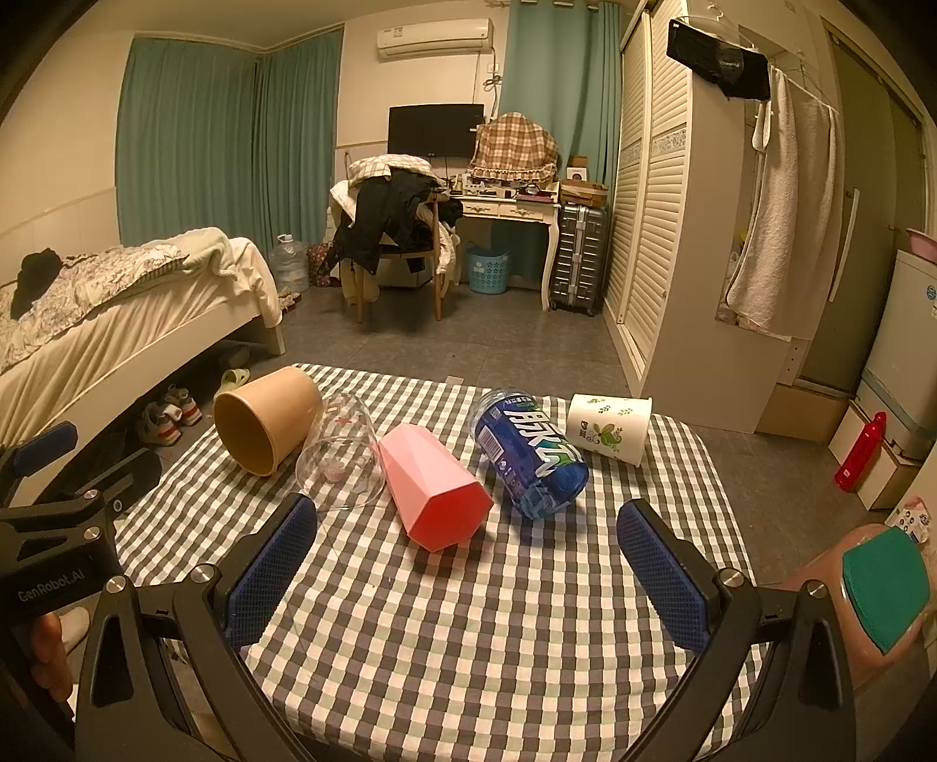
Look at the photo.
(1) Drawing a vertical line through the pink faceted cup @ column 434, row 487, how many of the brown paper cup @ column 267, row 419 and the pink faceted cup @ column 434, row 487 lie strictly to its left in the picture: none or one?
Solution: one
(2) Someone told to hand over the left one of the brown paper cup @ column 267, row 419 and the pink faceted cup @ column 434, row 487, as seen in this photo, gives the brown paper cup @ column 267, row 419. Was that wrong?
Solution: no
